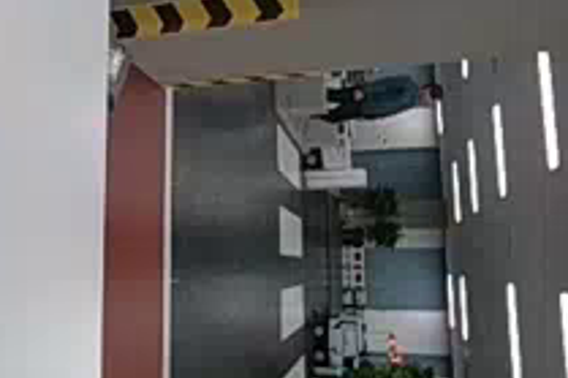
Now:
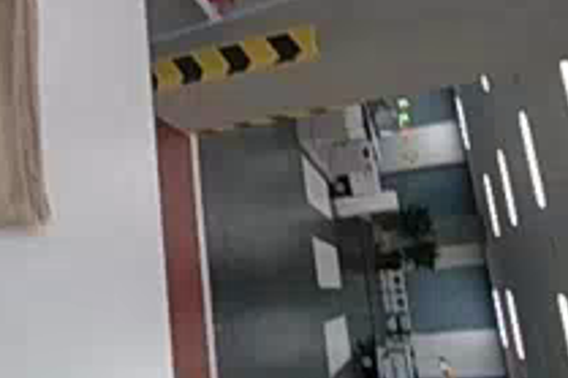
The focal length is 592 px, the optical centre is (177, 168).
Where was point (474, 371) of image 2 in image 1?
[419, 348]
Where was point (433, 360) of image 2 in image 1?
[382, 334]
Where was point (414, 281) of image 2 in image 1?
[374, 259]
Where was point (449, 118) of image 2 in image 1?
[426, 102]
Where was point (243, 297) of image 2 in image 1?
[202, 257]
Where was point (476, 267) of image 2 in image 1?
[434, 251]
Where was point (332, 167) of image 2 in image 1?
[306, 138]
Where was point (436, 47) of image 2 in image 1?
[417, 21]
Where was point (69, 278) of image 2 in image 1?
out of view
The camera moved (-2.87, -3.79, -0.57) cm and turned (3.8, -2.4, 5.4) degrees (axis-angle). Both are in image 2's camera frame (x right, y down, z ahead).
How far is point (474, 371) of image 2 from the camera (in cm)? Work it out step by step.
Same point in image 1: (419, 348)
Lens distortion: small
With the camera's turn undone = (419, 348) rotated by (-3.8, 2.4, -5.4) degrees = (473, 370)
Parallax in x = 473 - 474 = -1 px, too small to triangulate
Depth by eye ~ 1358.5 cm
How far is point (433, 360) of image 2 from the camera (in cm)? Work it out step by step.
Same point in image 1: (382, 334)
Lens distortion: small
With the camera's turn undone = (382, 334) rotated by (-3.8, 2.4, -5.4) degrees = (432, 358)
Parallax in y = 358 - 360 = -2 px, too small to triangulate
Depth by eye ~ 1395.4 cm
